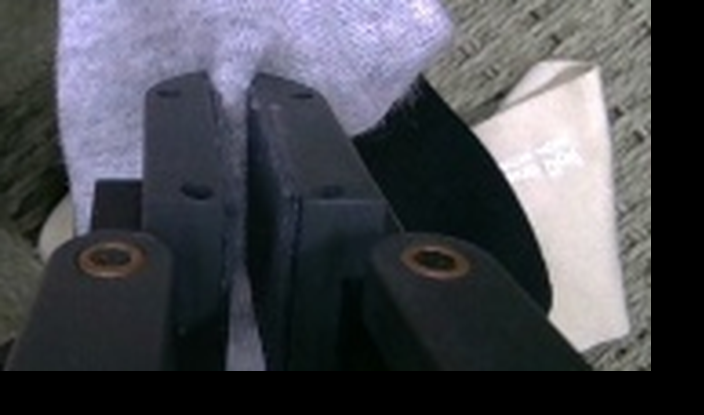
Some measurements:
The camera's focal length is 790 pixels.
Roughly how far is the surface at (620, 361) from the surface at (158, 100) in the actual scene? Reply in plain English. My estimate is 22.0cm.
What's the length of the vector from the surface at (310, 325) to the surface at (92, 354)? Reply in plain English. That's roughly 3.2cm.
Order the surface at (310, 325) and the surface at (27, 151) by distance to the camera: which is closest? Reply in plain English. Pretty sure it's the surface at (310, 325).
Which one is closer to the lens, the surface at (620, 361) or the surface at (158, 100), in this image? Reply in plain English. The surface at (158, 100) is closer to the camera.
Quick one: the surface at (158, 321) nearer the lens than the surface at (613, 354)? Yes.
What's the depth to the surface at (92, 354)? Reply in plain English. 6.2cm.
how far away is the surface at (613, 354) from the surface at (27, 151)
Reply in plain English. Around 20.7cm, point to point.
